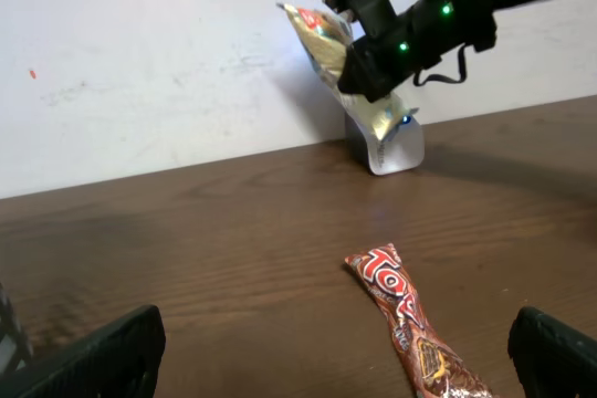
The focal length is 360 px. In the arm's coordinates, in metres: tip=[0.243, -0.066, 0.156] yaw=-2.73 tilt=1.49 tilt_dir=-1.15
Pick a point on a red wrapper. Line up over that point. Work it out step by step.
Red wrapper: at (440, 376)
Where the gripper would land: below the image
Error right in the image ≈ 0.062 m
Error up in the image ≈ 0.078 m
Image right, in the arm's axes = (cos(yaw), sin(yaw)) = (cos(-2.73), sin(-2.73)) = (-0.916, -0.400)
Image up, in the arm's axes = (-sin(yaw), cos(yaw)) = (0.400, -0.916)
Move = error right × image right + error up × image up = 0.062 × (-0.916, -0.400) + 0.078 × (0.400, -0.916) = (-0.026, -0.096) m
Goal = tip + move = (0.243, -0.066) + (-0.026, -0.096) = (0.217, -0.162) m
Distance to move = √((-0.026)² + (-0.096)²) = 0.099 m
Lined up to begin with (within 0.02 m)? 0.099 ≥ 0.02, so no
